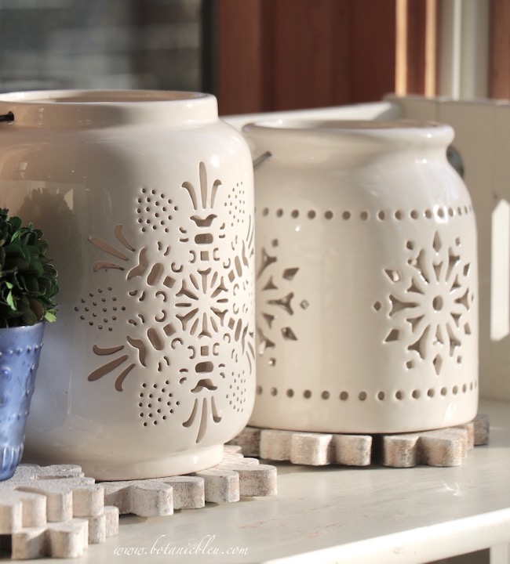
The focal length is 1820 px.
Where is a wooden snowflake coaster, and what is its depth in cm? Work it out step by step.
Location: (366, 445)
Opposite edges: (234, 442), (488, 440)
Size in the image = √((488 − 234)² + (442 − 440)²) = 254 px
True size ≈ 16.3 cm
Depth = focal length × true size ÷ size in the image = 1820 × 16.3 ÷ 254 = 116.8 cm
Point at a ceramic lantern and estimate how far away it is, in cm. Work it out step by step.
Location: (364, 278)
Opposite edges: (347, 123), (378, 431)
Size in the image = √((378 − 347)² + (431 − 123)²) = 310 px
True size ≈ 19.8 cm
Depth = focal length × true size ÷ size in the image = 1820 × 19.8 ÷ 310 = 116.2 cm
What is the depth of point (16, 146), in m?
1.042
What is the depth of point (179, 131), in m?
1.056
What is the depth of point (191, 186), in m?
1.051
